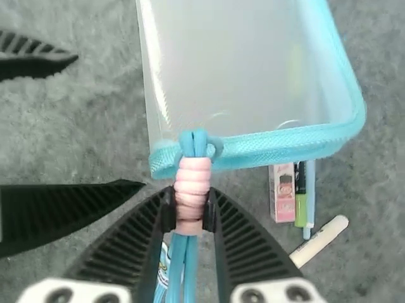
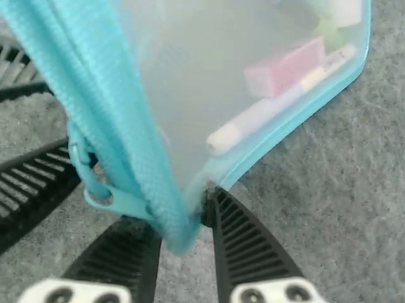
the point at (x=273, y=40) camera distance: 7 inches.
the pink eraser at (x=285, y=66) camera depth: 7 inches.
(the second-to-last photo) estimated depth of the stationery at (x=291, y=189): 9 inches.
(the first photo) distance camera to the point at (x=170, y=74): 9 inches.
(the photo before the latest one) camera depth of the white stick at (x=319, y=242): 9 inches.
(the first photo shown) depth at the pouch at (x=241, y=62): 9 inches.
